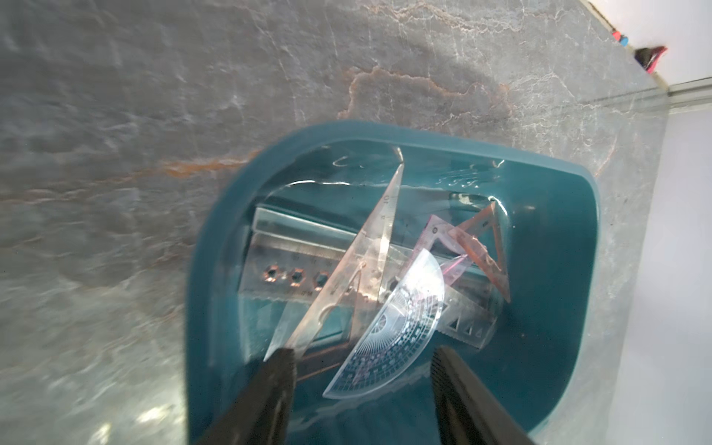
Looking down the gripper's axis, how far ahead of the tips is the protractor at (401, 320) (cm)? No need to be exact. Answer in JSON.

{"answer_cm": 6}

Are my finger tips less than 3 cm off from the long straight ruler at (308, 247)? Answer in JSON.

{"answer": false}

need to line the fingers up with the protractor at (401, 320), which way, left or right? Answer in JSON.

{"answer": "right"}

